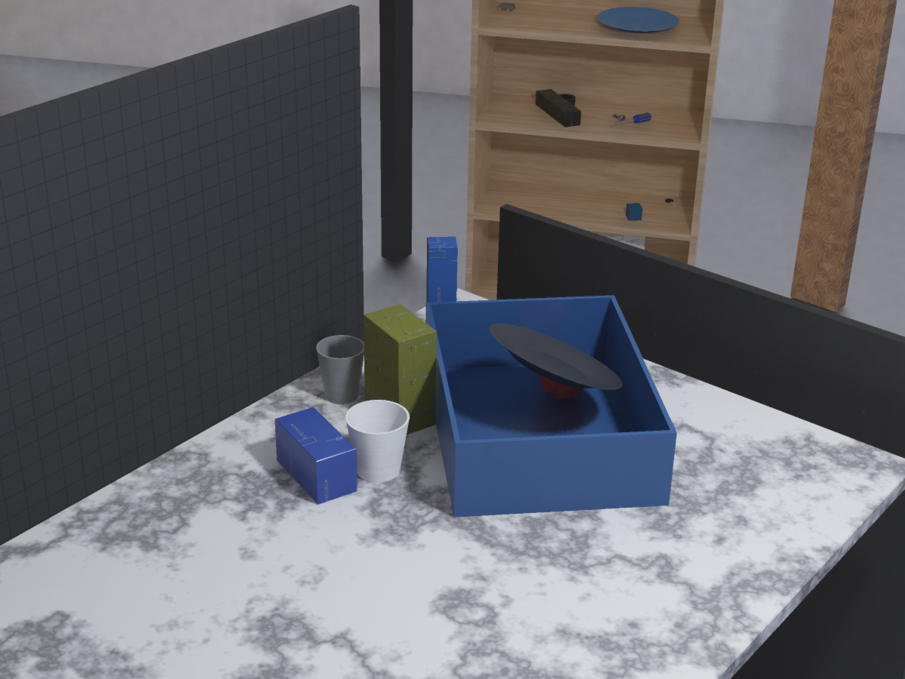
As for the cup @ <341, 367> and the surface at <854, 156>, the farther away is the surface at <854, 156>.
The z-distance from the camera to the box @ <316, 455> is 196 cm.
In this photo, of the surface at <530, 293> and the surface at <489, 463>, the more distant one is the surface at <530, 293>.
